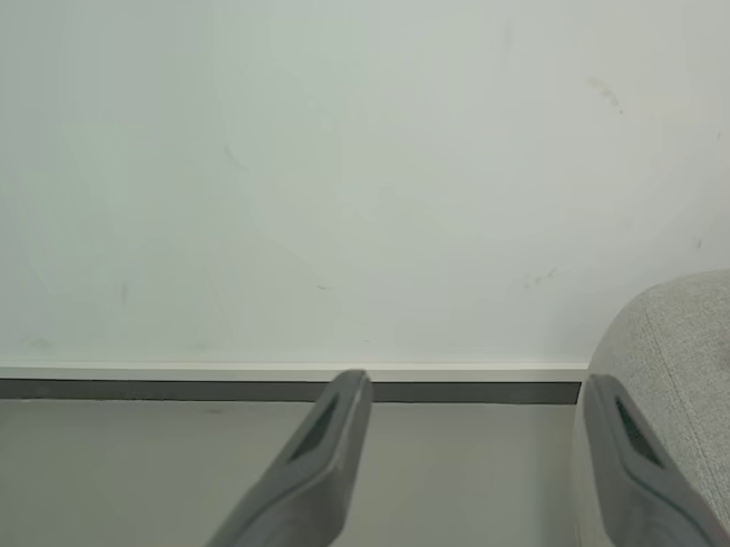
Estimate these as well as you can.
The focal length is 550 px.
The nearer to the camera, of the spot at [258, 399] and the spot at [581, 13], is the spot at [581, 13].
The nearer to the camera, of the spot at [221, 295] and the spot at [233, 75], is the spot at [233, 75].
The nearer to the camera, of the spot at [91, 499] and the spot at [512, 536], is the spot at [512, 536].
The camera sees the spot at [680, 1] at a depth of 0.51 meters.
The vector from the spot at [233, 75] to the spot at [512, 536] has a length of 0.60 meters.
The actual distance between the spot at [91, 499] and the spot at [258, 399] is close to 0.25 meters.
